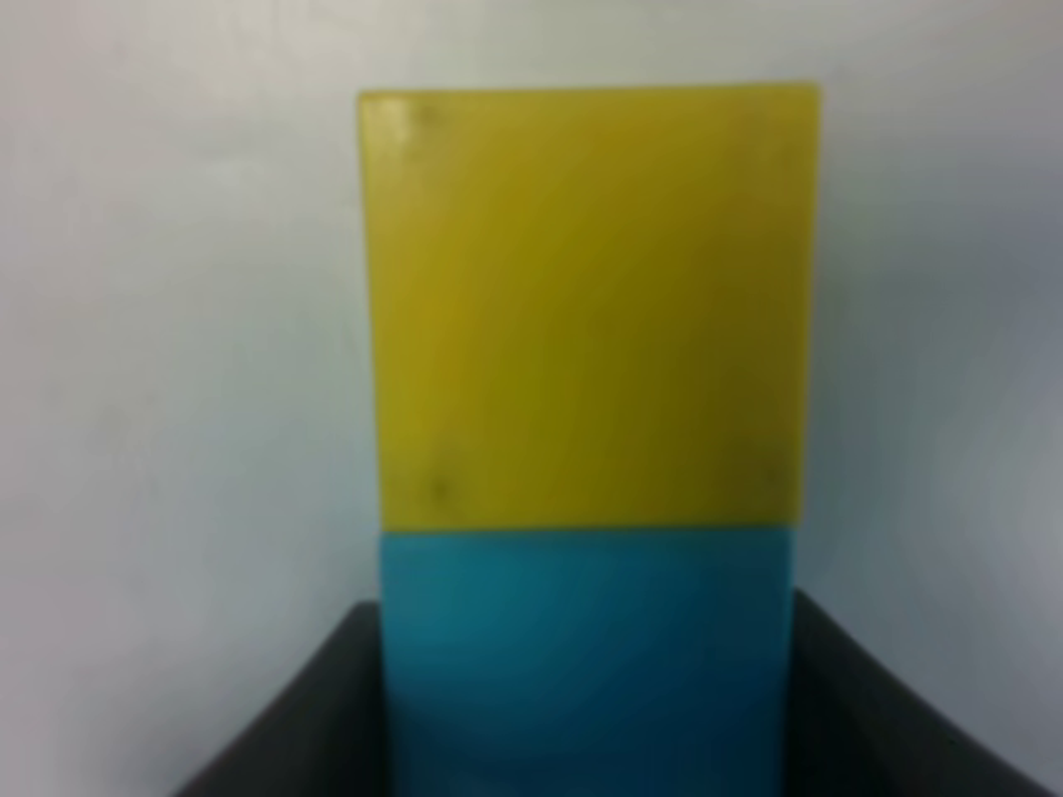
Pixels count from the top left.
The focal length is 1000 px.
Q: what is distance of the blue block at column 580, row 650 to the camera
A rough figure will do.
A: approximately 105 millimetres
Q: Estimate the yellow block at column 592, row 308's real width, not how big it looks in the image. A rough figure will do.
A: approximately 42 millimetres
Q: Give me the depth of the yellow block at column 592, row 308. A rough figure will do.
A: approximately 97 millimetres
